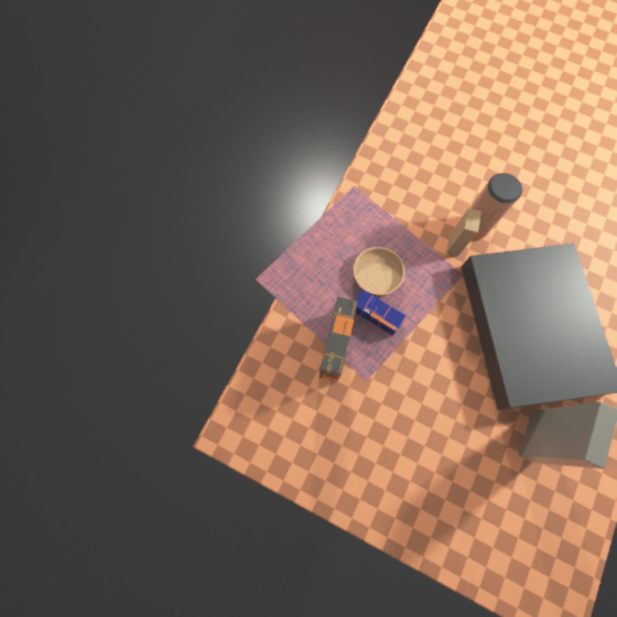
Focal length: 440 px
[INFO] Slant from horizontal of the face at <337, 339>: 0°
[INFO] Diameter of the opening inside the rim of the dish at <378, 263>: 8 centimetres
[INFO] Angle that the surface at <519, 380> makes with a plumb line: 90°
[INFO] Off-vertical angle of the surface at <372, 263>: 90°
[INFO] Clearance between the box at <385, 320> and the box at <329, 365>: 1 centimetre
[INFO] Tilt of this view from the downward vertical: 17°
